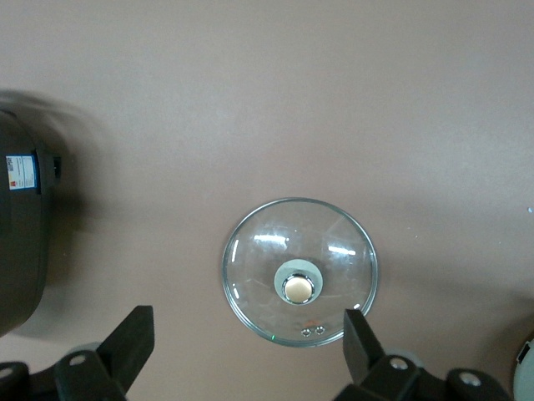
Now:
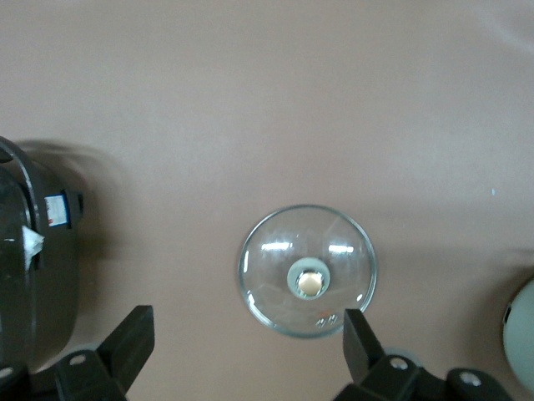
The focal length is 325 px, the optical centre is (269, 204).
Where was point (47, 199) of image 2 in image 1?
[10, 158]
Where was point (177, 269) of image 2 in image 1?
[156, 251]
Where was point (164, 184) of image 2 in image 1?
[151, 156]
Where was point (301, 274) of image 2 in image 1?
[290, 277]
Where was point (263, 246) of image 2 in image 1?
[252, 239]
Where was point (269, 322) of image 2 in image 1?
[250, 322]
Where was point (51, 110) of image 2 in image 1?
[33, 58]
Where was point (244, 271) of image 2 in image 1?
[229, 264]
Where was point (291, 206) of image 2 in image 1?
[290, 198]
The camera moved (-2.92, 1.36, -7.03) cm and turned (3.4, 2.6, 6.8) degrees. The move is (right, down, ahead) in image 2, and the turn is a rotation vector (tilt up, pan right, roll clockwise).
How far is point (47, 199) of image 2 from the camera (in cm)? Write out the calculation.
In image 1: (10, 158)
Lens distortion: small
Without the rotation = (10, 158) rotated by (-3.4, -2.6, -6.8) degrees = (-17, 209)
Shift in x = -17 - 47 = -64 px
Pixels from centre = -17 - 269 = -286 px
Depth = (focal length * move right - pixels from centre * move ahead) / shift = (325 * (-2.92) - (-286) * (-7.03)) / (-64) = (-949 - 2010.58) / (-64) = -2959.58 / (-64) = 46.2 cm
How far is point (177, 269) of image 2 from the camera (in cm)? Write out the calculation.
In image 1: (156, 251)
Lens distortion: small
Without the rotation = (156, 251) rotated by (-3.4, -2.6, -6.8) degrees = (146, 286)
Shift in x = 146 - 177 = -31 px
Pixels from centre = 146 - 269 = -123 px
Depth = (focal length * move right - pixels from centre * move ahead) / shift = (325 * (-2.92) - (-123) * (-7.03)) / (-31) = (-949 - 864.69) / (-31) = -1813.69 / (-31) = 58.5 cm
